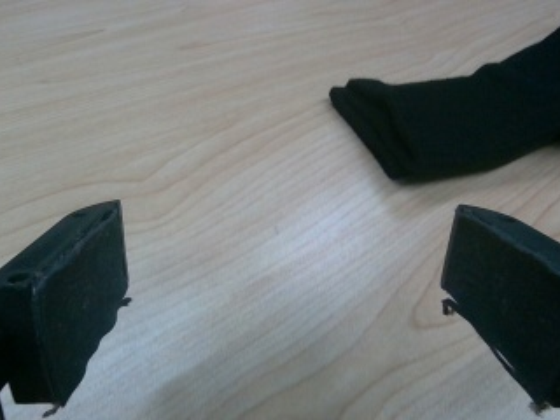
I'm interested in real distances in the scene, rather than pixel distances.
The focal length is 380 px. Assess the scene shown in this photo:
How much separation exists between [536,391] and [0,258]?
0.551 ft

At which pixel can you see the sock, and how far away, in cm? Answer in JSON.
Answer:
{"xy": [482, 98], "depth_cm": 22.7}

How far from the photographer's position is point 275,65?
0.250 meters

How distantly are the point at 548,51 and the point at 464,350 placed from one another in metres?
0.244

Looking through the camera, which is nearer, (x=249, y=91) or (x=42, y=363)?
(x=42, y=363)

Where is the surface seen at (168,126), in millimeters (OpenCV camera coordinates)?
(-60, -44, 199)

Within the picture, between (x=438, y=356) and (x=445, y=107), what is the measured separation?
0.460 feet

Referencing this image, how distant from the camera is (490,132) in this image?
208 millimetres

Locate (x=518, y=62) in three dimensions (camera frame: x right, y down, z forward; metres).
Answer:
(0.159, -0.099, 0.266)

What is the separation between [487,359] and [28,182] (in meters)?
0.196

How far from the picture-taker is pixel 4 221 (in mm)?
149

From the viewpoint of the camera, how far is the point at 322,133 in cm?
20.5

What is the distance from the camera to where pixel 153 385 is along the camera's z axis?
11.4cm

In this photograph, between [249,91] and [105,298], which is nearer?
[105,298]

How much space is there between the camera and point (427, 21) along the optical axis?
315 mm

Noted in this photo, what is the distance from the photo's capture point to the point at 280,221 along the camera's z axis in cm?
16.3

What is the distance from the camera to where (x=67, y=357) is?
6.8 cm

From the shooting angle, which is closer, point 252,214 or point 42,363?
point 42,363
